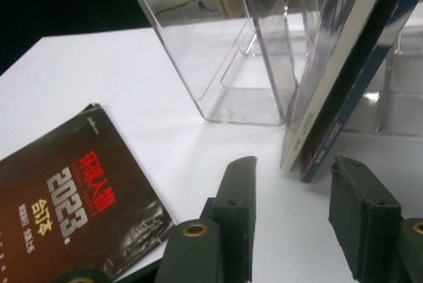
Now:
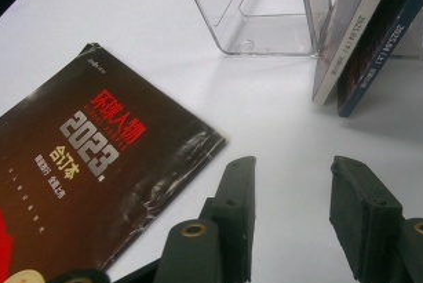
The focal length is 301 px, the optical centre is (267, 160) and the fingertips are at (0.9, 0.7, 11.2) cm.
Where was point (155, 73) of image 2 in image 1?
[142, 138]
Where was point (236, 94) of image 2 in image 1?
[214, 159]
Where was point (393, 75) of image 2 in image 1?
[346, 146]
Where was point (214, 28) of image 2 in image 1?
[198, 98]
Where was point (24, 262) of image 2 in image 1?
out of view
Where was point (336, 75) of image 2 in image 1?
[301, 142]
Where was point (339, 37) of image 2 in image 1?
[304, 108]
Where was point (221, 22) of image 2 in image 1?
[206, 93]
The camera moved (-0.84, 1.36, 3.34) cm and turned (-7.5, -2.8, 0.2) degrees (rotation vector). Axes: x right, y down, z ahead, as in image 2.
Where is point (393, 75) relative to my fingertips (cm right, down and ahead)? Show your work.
In image 1: (346, 146)
Lens distortion: small
Without the rotation = (346, 146) rotated by (7.5, 2.8, -0.2) degrees = (363, 105)
Parallax in x = 363 − 393 = -30 px
Pixels from centre = 363 − 267 = 96 px
Depth = (focal length × move right − pixels from centre × move ahead) / parallax = (301 × (-0.84) − 96 × 3.34) / (-30) = (-252.84 − 320.64) / (-30) = -573.48 / (-30) = 19.1 cm
Right of the camera = (x − centre x) × depth / focal length = (393 − 267) × 19.1 / 301 = 8.0 cm
Down from the camera = (y − centre y) × depth / focal length = (75 − 160) × 19.1 / 301 = -5.4 cm
From the fingertips = (right, down, depth) − fingertips = (8.0, -5.4, 19.1) − (0.9, 0.7, 11.2) = (7.1, -6.1, 7.9) cm
Would closing now pinch that exact spot? no
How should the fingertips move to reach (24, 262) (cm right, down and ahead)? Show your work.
In image 1: out of view, so can't triangulate
Depth ≈ 19.3 cm
Right of the camera ≈ -15.8 cm
Down from the camera ≈ 6.6 cm
From the fingertips = (right, down, depth) − fingertips = (-15.8, 6.6, 19.3) − (0.9, 0.7, 11.2) = (-16.7, 5.9, 8.1) cm
Would closing now pinch that exact spot? no
